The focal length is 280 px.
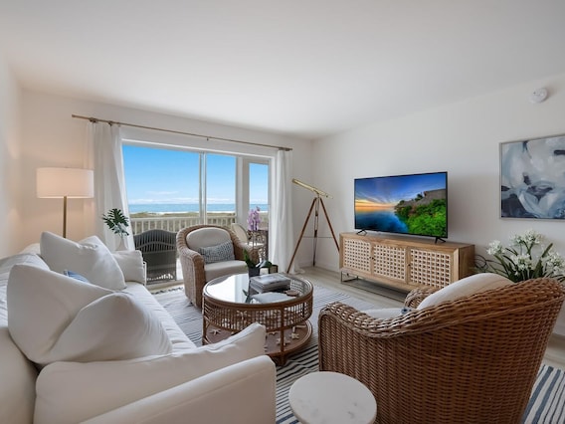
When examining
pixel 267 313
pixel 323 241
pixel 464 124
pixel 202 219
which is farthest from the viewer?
pixel 323 241

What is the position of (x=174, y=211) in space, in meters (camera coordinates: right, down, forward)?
(-1.66, -0.01, 4.32)

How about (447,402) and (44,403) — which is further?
(447,402)

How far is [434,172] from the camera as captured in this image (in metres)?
3.40

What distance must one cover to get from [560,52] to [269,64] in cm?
228

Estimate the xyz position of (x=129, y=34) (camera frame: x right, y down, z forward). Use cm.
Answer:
(-108, -125, 198)

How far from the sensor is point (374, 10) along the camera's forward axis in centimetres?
175

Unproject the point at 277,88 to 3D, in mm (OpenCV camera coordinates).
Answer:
(-60, -1270, 2908)

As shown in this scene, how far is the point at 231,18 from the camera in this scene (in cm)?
183

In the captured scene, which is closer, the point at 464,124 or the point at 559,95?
the point at 559,95

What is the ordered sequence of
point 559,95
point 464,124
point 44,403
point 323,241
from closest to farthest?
point 44,403 → point 559,95 → point 464,124 → point 323,241

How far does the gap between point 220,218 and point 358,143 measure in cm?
249

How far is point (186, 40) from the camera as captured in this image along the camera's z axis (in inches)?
81.2

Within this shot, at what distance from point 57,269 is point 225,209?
283 centimetres

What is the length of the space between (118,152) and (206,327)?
7.78 ft

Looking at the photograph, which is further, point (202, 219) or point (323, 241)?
point (323, 241)

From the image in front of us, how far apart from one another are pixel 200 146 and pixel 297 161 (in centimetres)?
180

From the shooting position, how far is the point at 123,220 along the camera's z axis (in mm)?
3183

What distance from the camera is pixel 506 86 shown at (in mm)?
2869

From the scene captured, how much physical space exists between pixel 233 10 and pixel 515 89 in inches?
112

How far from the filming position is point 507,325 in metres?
1.04

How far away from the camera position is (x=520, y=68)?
2497mm

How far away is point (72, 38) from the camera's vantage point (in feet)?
6.65
